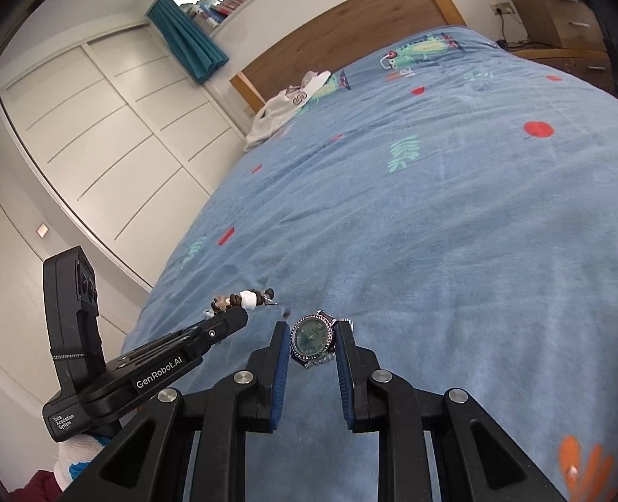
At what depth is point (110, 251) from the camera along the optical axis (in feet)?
3.029

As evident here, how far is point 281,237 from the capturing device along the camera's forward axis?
1.099ft

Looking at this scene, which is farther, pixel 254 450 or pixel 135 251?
pixel 135 251

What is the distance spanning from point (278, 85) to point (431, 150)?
5.202 feet

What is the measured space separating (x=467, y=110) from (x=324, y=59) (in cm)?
135.1

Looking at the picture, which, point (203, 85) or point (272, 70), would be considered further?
point (203, 85)

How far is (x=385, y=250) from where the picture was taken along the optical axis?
0.702 ft

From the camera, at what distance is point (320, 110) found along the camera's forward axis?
91.2 centimetres

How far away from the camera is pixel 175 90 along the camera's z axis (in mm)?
1375

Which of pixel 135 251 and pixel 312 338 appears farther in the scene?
pixel 135 251

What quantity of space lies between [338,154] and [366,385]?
42.7 cm

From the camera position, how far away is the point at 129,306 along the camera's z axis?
4.561 ft

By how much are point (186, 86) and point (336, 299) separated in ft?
6.722

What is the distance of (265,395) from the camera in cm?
6.9

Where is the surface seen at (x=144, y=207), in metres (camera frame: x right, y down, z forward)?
(-0.872, -0.240, 1.117)

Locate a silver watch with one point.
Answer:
(311, 338)

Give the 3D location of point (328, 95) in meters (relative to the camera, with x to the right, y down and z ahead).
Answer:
(0.090, -0.740, 1.029)

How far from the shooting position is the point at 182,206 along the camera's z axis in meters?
1.317
